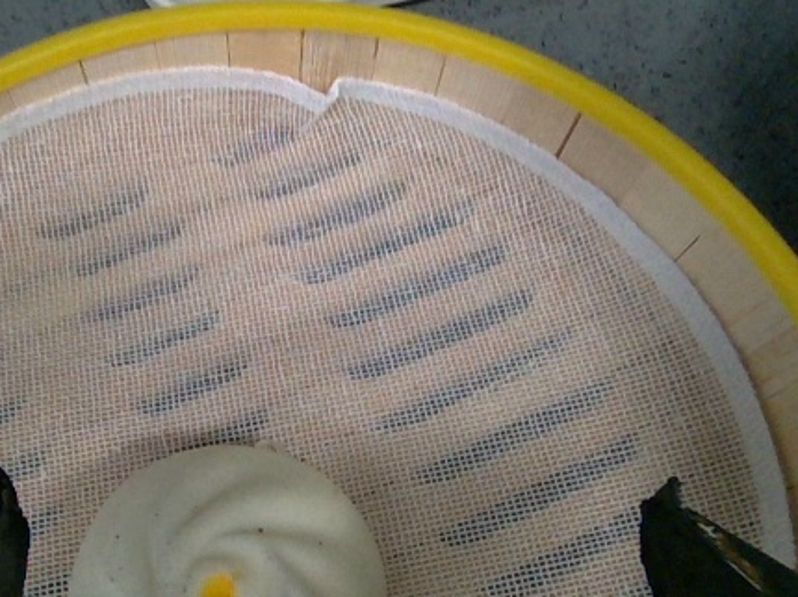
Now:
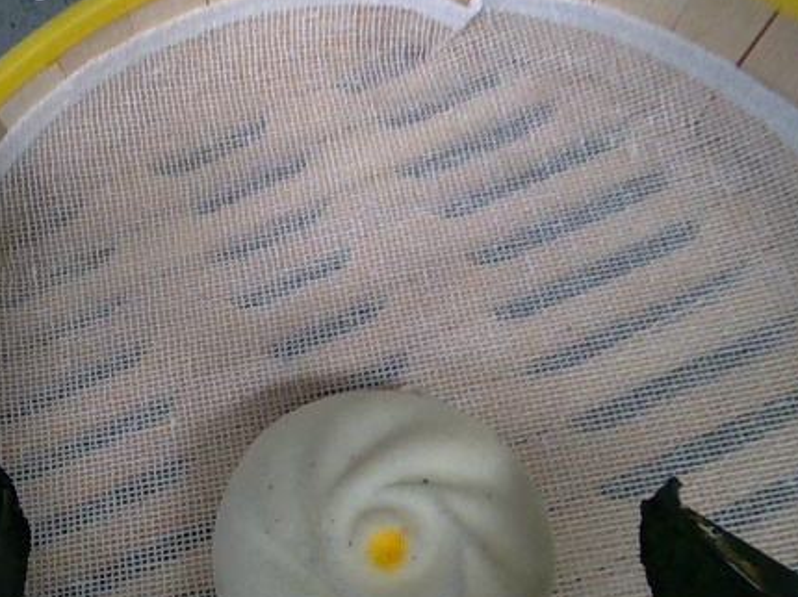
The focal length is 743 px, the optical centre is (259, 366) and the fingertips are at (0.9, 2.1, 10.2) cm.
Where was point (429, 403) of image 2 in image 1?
[274, 456]
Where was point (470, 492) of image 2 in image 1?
[301, 539]
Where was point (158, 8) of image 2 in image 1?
[38, 86]
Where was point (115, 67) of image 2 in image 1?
out of view
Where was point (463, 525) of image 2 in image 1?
[291, 571]
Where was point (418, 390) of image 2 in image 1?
[274, 444]
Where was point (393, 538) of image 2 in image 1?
[225, 583]
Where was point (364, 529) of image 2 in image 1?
[198, 575]
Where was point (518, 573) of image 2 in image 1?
out of view
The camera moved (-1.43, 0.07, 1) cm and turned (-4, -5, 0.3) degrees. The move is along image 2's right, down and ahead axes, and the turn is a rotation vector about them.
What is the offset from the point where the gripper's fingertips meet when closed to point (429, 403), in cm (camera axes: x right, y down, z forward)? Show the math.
In image 1: (274, 456)
Lens distortion: small
Corrected for the turn = (274, 456) rotated by (4, 5, -0.3) degrees = (339, 404)
Parallax in x = 339 - 429 = -90 px
Pixels from centre = 339 - 259 = 80 px
Depth = (focal length · move right - pixels from centre · move ahead) / parallax = (743 · (-1.43) - 80 · 1) / (-90) = (-1062.49 - 80) / (-90) = -1142.49 / (-90) = 12.7 cm
Right of the camera = (x - centre x) · depth / focal length = (429 - 259) · 12.7 / 743 = 2.9 cm
Down from the camera = (y - centre y) · depth / focal length = (403 - 366) · 12.7 / 743 = 0.6 cm
Offset = (right, down, depth) - fingertips = (2.9, 0.6, 12.7) - (0.9, 2.1, 10.2) = (2.0, -1.5, 2.5) cm
Would closing now pinch that exact spot? no
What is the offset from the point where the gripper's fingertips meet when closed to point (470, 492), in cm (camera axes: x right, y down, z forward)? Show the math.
In image 1: (301, 539)
Lens distortion: small
Corrected for the turn = (301, 539) rotated by (4, 5, -0.3) degrees = (366, 486)
Parallax in x = 366 - 470 = -104 px
Pixels from centre = 366 - 259 = 107 px
Depth = (focal length · move right - pixels from centre · move ahead) / parallax = (743 · (-1.43) - 107 · 1) / (-104) = (-1062.49 - 107) / (-104) = -1169.49 / (-104) = 11.2 cm
Right of the camera = (x - centre x) · depth / focal length = (470 - 259) · 11.2 / 743 = 3.2 cm
Down from the camera = (y - centre y) · depth / focal length = (492 - 366) · 11.2 / 743 = 1.9 cm
Offset = (right, down, depth) - fingertips = (3.2, 1.9, 11.2) - (0.9, 2.1, 10.2) = (2.3, -0.2, 1.0) cm
Would closing now pinch that exact spot? maybe
